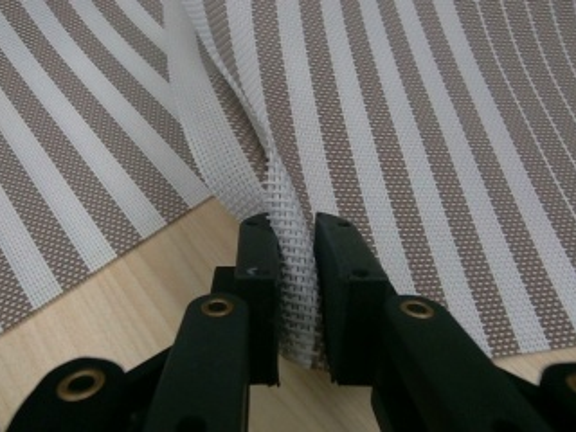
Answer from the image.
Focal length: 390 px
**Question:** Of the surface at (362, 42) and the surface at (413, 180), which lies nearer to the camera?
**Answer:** The surface at (413, 180)

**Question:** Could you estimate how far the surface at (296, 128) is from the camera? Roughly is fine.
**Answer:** 18 centimetres

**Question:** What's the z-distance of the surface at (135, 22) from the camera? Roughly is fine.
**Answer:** 22 centimetres

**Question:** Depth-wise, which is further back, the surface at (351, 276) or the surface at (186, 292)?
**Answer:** The surface at (186, 292)

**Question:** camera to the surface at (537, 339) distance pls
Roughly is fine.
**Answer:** 14 centimetres

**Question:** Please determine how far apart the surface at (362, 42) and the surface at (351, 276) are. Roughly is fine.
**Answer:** 18 centimetres

